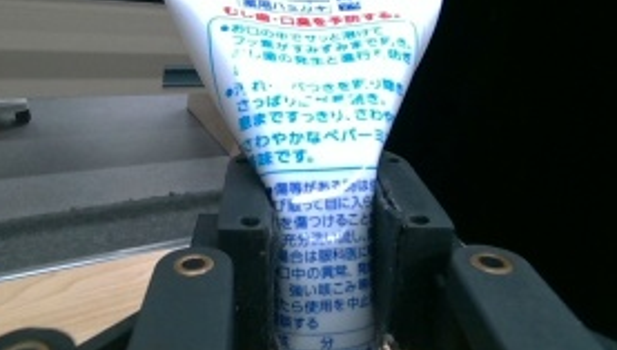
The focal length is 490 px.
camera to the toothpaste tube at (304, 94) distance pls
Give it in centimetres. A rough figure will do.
9
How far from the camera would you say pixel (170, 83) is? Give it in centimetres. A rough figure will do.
138
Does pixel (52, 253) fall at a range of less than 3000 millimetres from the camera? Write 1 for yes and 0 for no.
1
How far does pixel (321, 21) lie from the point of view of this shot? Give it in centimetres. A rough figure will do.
10
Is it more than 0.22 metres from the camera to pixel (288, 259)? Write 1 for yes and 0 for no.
0
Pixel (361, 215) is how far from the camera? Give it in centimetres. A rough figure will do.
9
